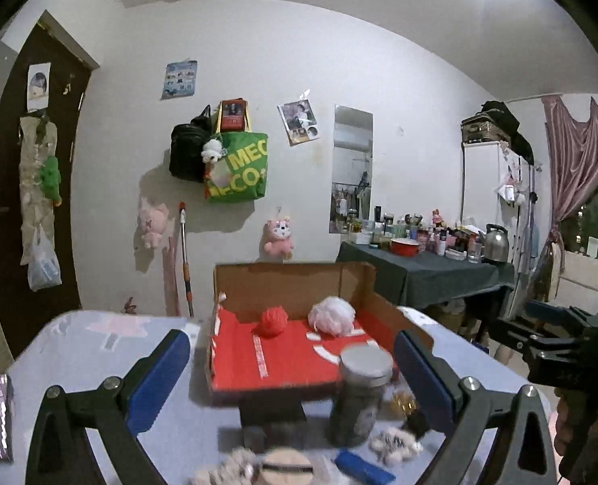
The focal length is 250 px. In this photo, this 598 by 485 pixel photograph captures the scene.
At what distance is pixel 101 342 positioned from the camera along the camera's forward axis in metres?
0.34

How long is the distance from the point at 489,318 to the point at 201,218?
2.13 metres

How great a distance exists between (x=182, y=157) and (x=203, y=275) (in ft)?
2.34

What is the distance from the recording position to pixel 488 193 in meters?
1.58

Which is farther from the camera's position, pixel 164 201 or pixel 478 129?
pixel 478 129

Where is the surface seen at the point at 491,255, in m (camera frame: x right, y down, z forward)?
(1.247, 0.058, 1.233)

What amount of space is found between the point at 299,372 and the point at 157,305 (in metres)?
1.38

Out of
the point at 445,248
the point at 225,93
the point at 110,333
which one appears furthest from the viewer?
the point at 445,248

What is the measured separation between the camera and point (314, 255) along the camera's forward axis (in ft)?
5.25

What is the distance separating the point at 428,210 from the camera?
180.0 cm

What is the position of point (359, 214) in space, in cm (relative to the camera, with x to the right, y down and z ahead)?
(41.2, -19.4, 164.1)

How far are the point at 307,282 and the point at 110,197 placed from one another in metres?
1.40

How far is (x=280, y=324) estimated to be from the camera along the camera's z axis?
18.41 inches

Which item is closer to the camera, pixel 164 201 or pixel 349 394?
pixel 349 394

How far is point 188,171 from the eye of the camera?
1.18 meters

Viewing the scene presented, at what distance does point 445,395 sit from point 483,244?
1.70 m

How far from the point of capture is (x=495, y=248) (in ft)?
4.01

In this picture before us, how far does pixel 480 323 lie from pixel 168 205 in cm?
249.5

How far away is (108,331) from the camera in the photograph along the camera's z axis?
15.09 inches

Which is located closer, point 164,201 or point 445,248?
point 164,201

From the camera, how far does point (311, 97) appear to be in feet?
4.66

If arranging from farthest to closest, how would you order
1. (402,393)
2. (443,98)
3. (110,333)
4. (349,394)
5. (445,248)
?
(443,98), (445,248), (110,333), (402,393), (349,394)

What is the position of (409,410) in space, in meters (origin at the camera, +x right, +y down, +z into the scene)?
(0.154, 0.224, 0.253)
